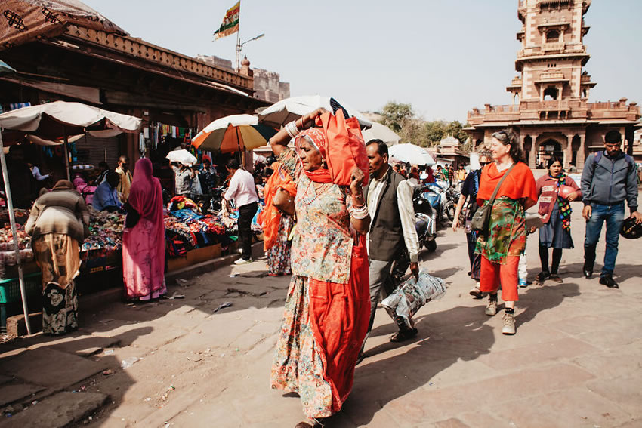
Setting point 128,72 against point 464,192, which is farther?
point 128,72

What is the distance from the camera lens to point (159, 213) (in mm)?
5637

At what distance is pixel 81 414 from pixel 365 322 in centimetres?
203

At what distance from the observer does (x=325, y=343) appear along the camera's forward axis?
2.53 meters

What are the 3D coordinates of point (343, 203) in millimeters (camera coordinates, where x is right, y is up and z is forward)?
(135, 64, 2555)

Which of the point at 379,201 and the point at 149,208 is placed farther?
the point at 149,208

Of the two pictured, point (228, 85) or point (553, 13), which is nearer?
point (228, 85)

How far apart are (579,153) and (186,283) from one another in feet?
138

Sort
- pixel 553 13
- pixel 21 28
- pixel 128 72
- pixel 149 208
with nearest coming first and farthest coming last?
1. pixel 21 28
2. pixel 149 208
3. pixel 128 72
4. pixel 553 13

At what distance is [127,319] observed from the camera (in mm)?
4836

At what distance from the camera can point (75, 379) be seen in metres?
3.38

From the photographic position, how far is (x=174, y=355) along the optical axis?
12.6 feet

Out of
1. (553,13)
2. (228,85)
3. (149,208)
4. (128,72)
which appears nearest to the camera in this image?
(149,208)

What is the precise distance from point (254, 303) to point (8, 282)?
265 centimetres

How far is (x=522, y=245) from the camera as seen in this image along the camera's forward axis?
4.27 m

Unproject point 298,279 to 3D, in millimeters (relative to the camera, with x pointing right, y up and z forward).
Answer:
(-141, -417, 2672)

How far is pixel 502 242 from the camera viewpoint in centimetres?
434

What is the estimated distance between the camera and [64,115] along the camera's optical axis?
5738mm

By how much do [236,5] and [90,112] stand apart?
16137 millimetres

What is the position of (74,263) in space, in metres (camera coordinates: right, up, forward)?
(-2.64, -0.53, 4.50)

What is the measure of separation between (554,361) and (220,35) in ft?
66.5

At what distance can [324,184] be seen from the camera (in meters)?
2.58

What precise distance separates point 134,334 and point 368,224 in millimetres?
3110
